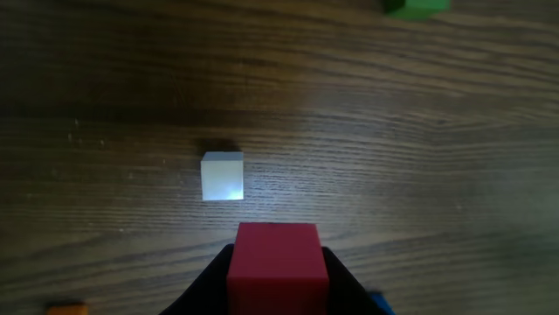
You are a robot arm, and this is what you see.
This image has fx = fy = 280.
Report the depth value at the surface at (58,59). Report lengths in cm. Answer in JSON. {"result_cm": 17.5}
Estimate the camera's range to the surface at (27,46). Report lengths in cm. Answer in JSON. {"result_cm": 17.1}
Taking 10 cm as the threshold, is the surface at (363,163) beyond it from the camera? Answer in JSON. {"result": true}
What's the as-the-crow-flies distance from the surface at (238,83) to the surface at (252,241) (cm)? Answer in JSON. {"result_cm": 12.6}
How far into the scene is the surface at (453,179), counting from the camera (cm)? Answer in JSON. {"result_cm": 22.2}
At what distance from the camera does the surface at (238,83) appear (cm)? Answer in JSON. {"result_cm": 18.9}
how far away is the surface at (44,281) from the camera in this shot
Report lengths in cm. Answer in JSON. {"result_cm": 20.6}
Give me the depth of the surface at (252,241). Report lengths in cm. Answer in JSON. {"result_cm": 9.0}
